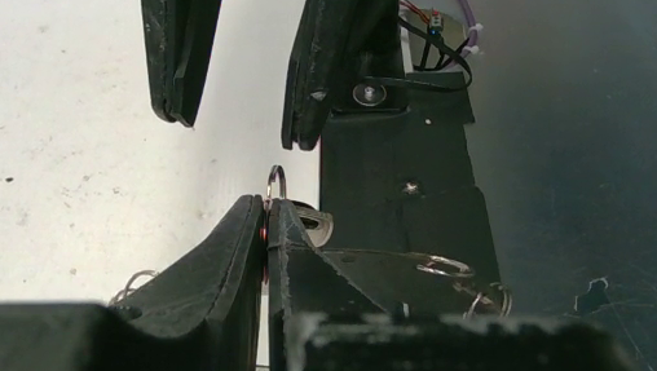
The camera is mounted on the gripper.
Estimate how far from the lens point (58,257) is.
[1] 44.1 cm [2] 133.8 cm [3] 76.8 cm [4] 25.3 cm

1

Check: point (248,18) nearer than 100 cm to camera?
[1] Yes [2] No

1

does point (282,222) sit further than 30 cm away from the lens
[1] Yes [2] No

2

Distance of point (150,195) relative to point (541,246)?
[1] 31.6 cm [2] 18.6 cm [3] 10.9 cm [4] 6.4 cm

1

